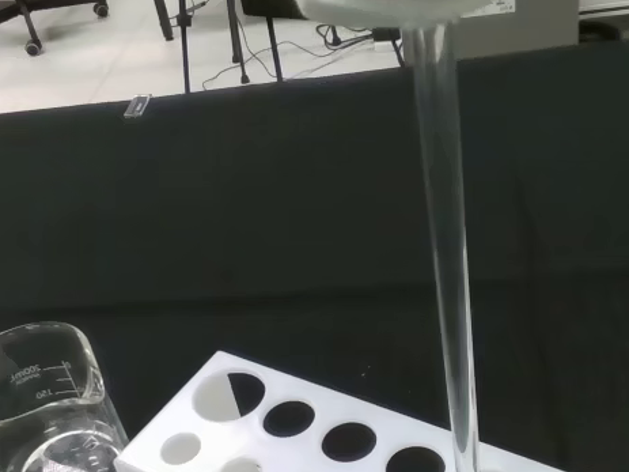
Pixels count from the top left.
Which is the more faraway one, the point at (366,359) or the point at (338,51)?

the point at (338,51)

Estimate the camera's range to the point at (169,294). [cm]

56.6 centimetres

For this image, determine the depth of the point at (609,177). [cm]

60.4 centimetres

Is the point at (246,14) less than 400 centimetres away from where the picture was taken? Return a boolean.

true

